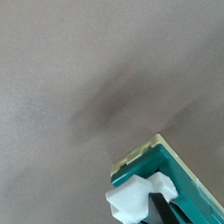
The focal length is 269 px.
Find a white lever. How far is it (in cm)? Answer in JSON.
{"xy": [130, 199], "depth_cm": 15.6}
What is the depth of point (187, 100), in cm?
18.2
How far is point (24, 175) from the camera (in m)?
0.225
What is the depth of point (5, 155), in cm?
22.3
